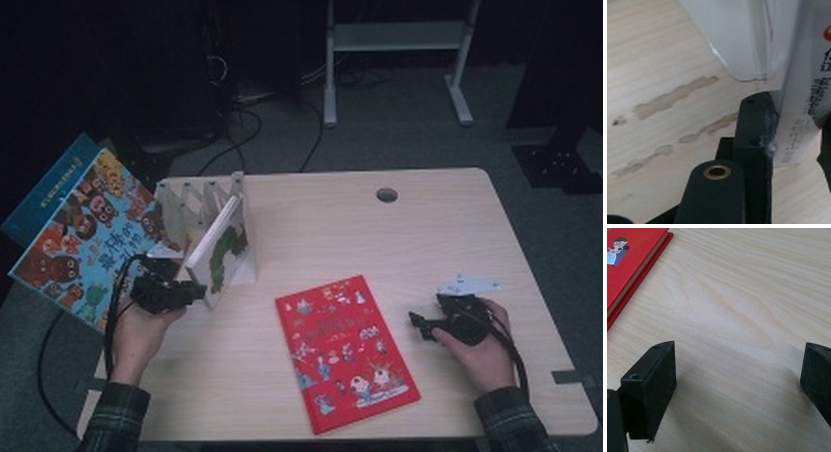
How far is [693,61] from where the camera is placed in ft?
0.594

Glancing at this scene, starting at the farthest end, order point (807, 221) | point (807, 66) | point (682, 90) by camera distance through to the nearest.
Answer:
point (682, 90) → point (807, 221) → point (807, 66)

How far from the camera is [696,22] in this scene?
0.618 ft

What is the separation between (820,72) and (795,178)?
10.1cm

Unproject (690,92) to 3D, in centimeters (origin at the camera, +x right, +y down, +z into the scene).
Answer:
(-1.4, -1.0, 17.5)

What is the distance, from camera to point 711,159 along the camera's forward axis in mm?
163

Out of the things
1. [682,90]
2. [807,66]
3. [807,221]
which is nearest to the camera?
[807,66]

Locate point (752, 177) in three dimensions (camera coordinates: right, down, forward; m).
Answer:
(0.008, 0.015, 0.078)

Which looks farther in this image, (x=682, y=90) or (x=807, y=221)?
(x=682, y=90)

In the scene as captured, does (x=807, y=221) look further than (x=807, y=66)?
Yes

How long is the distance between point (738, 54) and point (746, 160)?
11.2 cm

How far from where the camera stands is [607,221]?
0.213 ft

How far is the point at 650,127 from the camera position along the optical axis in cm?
17.0

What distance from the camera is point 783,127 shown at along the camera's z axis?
9.4 cm

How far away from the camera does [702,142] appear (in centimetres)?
16.6

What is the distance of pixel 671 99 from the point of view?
0.571 feet

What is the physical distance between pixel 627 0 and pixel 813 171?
140 millimetres

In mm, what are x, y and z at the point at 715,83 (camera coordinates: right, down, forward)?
(-1, -15, 176)

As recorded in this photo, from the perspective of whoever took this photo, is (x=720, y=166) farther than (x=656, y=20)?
No

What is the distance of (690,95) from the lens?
174 millimetres

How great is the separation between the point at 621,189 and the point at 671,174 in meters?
0.023

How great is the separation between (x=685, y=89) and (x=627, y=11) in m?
0.059
